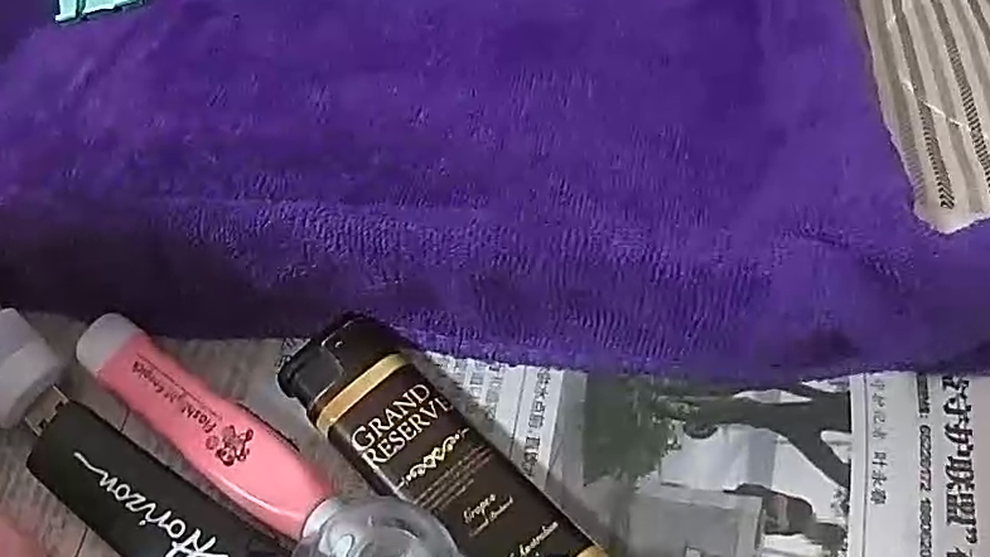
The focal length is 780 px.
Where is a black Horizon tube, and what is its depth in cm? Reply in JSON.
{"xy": [145, 516], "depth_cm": 14.8}
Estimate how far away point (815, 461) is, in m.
0.135
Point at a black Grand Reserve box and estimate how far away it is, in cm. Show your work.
Pixel: (444, 473)
Edges: (410, 503), (487, 429)
Size in the image = √((487 − 410)² + (503 − 429)²) = 107 px
Actual size ≈ 2.0 cm
Depth = focal length × actual size ÷ size in the image = 780 × 2.0 ÷ 107 = 14.6 cm
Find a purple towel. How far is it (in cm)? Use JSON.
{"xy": [391, 87], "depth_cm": 20.5}
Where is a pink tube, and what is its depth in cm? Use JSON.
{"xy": [203, 440], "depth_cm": 15.5}
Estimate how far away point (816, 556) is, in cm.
12.7
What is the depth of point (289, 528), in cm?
14.4
